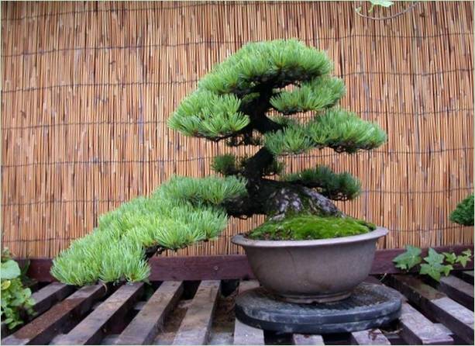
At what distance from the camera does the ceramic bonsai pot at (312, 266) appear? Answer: About 158.8 cm
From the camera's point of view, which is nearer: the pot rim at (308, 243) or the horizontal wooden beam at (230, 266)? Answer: The pot rim
